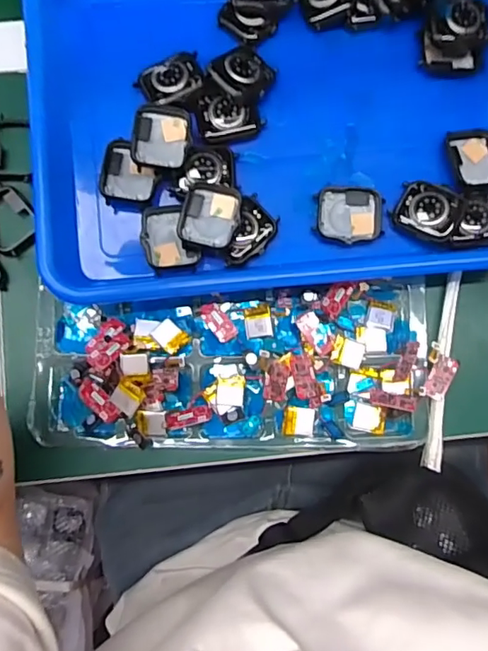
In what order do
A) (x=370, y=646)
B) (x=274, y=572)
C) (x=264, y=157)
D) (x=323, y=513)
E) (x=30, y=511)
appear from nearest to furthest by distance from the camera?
(x=370, y=646)
(x=274, y=572)
(x=264, y=157)
(x=323, y=513)
(x=30, y=511)

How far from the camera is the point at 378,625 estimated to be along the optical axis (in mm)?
275

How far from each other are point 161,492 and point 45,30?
0.40 metres

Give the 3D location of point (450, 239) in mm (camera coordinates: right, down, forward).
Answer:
(135, -56, 344)

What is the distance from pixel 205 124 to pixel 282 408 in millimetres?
198

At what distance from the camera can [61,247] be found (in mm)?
336

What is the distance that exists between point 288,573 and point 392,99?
0.32 meters

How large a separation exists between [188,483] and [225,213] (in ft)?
0.94

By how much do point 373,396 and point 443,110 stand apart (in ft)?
0.66

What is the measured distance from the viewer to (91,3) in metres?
0.37

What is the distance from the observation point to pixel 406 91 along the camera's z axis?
0.36 metres

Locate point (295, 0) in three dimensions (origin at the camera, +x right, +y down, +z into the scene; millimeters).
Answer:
(35, -222, 366)

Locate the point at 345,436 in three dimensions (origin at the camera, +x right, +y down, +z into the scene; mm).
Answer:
(67, 74, 345)

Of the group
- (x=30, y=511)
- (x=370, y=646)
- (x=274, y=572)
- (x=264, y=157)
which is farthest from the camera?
(x=30, y=511)

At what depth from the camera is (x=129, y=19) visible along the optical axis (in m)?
0.39

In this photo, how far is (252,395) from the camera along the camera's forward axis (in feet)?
1.17

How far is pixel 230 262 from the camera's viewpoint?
1.137 feet

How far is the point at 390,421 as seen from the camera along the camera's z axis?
13.85 inches

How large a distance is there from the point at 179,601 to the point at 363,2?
17.39 inches

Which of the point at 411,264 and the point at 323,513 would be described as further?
the point at 323,513

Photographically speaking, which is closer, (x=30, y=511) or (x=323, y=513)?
(x=323, y=513)

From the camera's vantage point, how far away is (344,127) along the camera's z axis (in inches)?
14.33

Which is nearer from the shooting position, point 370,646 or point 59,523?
point 370,646
